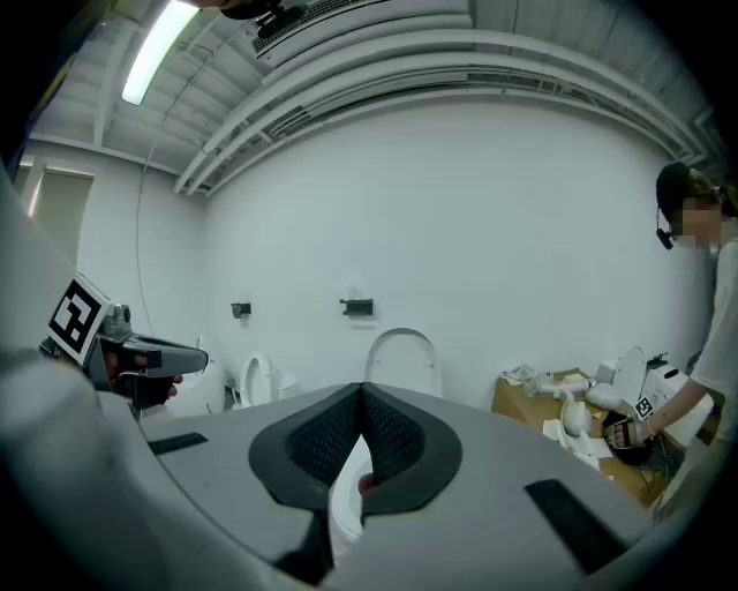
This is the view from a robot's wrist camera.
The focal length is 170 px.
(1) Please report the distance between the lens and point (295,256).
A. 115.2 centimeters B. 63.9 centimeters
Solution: A
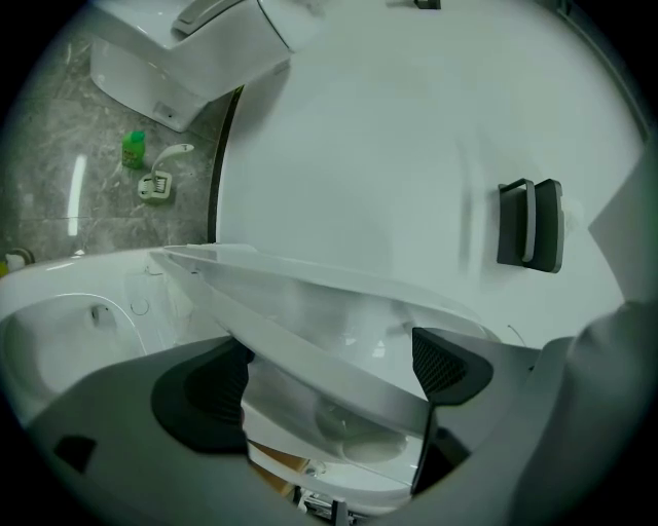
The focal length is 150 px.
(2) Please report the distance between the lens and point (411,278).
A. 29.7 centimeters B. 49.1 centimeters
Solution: A
